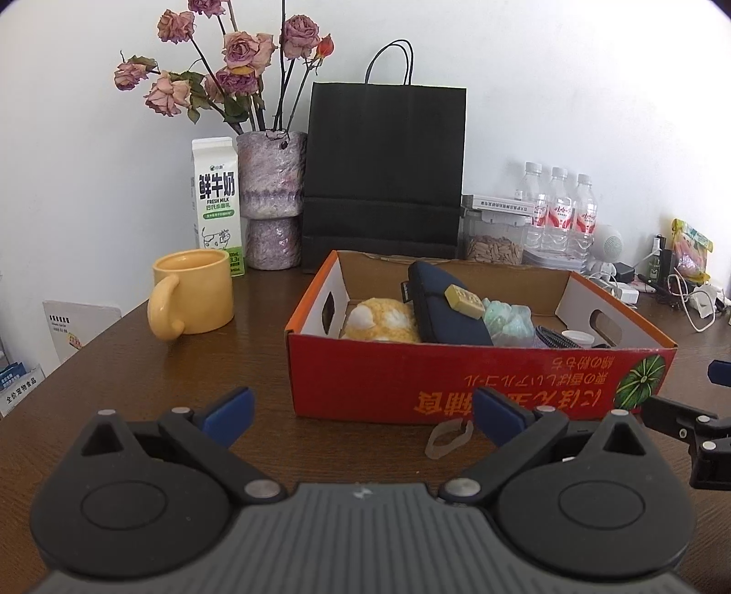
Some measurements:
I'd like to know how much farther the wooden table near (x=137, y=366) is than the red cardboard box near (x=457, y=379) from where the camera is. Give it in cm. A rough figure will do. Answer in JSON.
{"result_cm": 7}
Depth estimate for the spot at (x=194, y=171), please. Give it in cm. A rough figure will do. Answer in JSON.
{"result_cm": 45}
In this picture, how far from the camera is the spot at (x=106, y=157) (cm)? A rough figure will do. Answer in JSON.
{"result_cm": 61}
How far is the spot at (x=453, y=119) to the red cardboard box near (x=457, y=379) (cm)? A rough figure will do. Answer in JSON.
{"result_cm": 43}
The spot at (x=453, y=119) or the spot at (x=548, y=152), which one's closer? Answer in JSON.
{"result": "spot at (x=453, y=119)"}
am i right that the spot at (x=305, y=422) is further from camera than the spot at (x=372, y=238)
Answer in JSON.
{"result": false}
